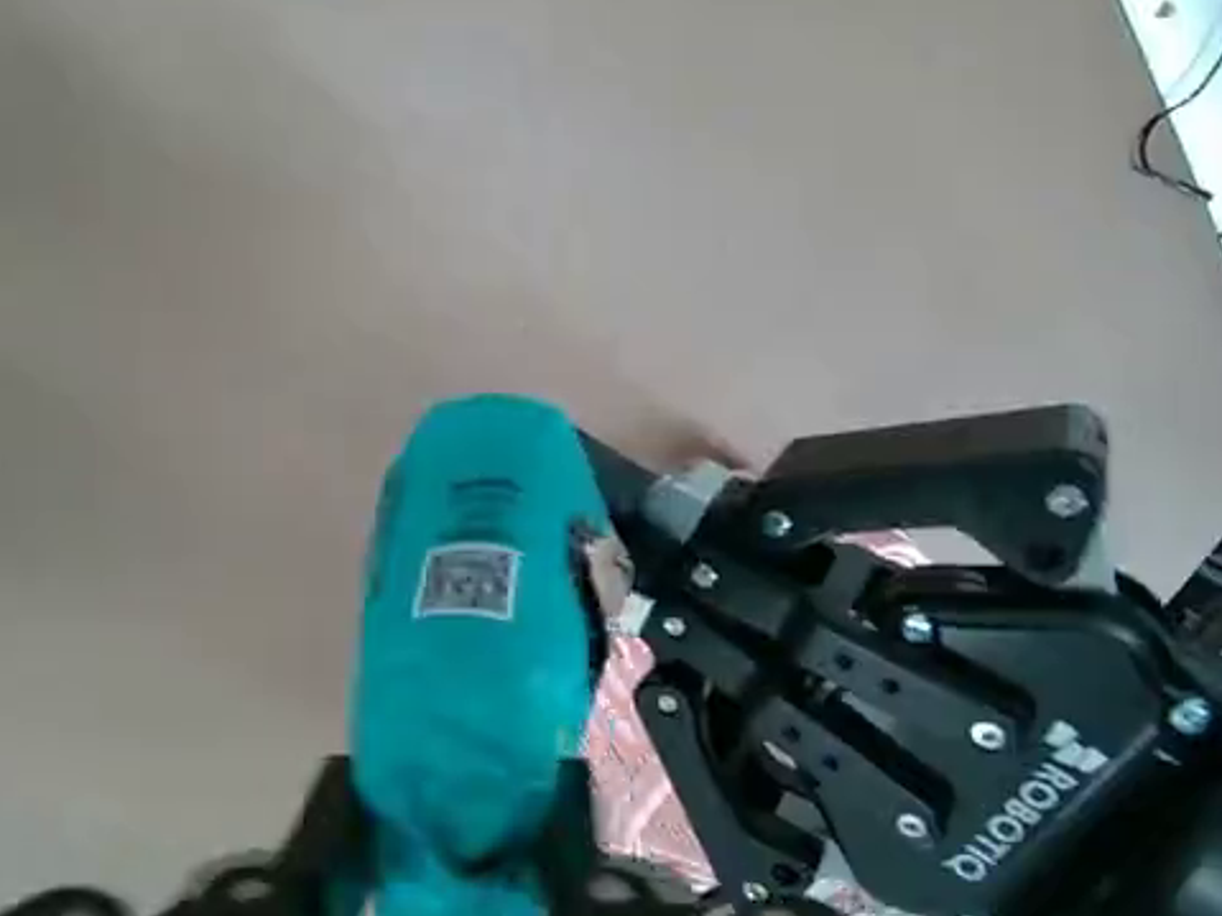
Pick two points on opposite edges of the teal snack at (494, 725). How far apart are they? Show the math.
Actual size ~ 3.3 cm
Endpoints: (348, 704), (583, 738)
Size in the image = sqrt((583 - 348)**2 + (738 - 704)**2) = 237 px
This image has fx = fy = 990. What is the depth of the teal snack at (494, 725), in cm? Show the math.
Depth = focal length * actual size / size in the image = 990 * 3.3 / 237 = 13.8 cm
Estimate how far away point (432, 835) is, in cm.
13.3
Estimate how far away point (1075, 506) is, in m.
0.17
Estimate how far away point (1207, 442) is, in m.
1.01
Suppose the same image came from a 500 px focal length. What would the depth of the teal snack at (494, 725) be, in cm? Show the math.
Depth = focal length * actual size / size in the image = 500 * 3.3 / 237 = 7.0 cm
